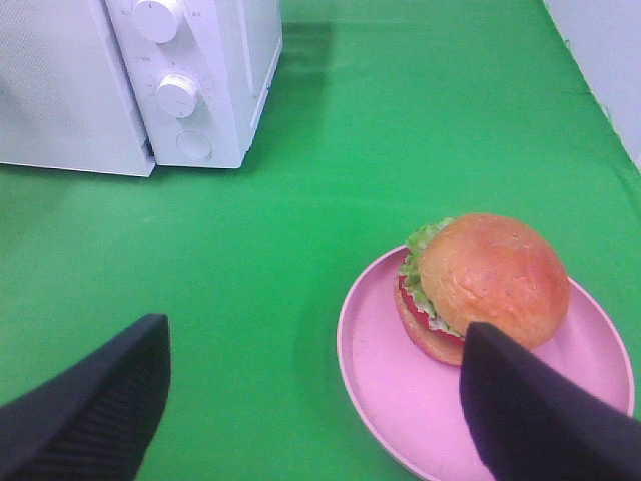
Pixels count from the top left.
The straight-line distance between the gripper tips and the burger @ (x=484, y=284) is 24 centimetres.
